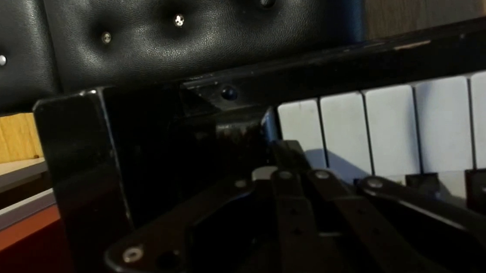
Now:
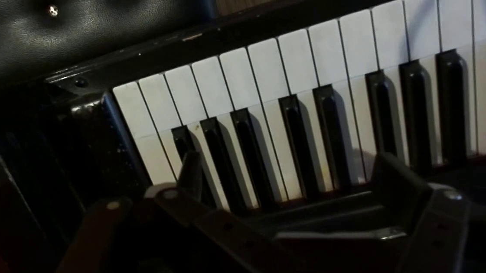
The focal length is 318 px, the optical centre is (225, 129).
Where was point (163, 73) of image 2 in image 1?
[363, 94]
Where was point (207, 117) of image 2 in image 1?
[420, 171]
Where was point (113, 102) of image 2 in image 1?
[275, 126]
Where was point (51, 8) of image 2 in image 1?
[178, 17]
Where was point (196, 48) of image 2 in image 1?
[414, 63]
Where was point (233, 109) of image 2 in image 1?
[474, 166]
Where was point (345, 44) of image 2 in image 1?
out of view
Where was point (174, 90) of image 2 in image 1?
[375, 123]
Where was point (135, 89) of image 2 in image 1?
[313, 112]
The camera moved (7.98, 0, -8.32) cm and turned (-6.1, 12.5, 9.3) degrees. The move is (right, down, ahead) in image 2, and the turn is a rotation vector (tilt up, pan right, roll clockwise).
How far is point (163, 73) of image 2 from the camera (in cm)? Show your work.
Same point in image 1: (363, 94)
Lens distortion: small
With the camera's turn undone = (363, 94) rotated by (6.1, -12.5, -9.3) degrees = (279, 47)
Parallax in x = 279 - 163 = 116 px
Pixels from centre = 279 - 225 = 54 px
Depth = (focal length × move right - pixels from centre × move ahead) / parallax = (318 × 7.98 - 54 × (-8.32)) / 116 = (2537.64 - (-449.28)) / 116 = 2986.92 / 116 = 25.7 cm
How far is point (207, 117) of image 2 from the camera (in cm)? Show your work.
Same point in image 1: (420, 171)
Lens distortion: small
With the camera's turn undone = (420, 171) rotated by (6.1, -12.5, -9.3) degrees = (335, 111)
Parallax in x = 335 - 207 = 128 px
Pixels from centre = 335 - 225 = 110 px
Depth = (focal length × move right - pixels from centre × move ahead) / parallax = (318 × 7.98 - 110 × (-8.32)) / 128 = (2537.64 - (-915.2)) / 128 = 3452.84 / 128 = 27.0 cm
